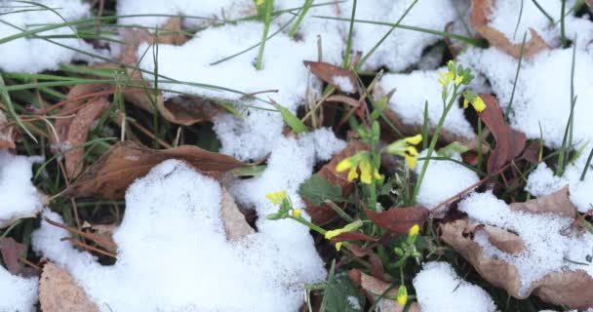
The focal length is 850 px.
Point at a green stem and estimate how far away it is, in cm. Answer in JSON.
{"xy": [434, 143], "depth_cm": 36.1}
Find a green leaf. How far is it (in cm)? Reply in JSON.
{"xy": [320, 190], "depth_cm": 39.6}
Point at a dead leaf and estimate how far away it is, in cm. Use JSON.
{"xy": [140, 165], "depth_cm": 40.8}
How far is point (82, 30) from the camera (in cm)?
43.8
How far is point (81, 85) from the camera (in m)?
0.43
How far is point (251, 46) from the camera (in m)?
0.43
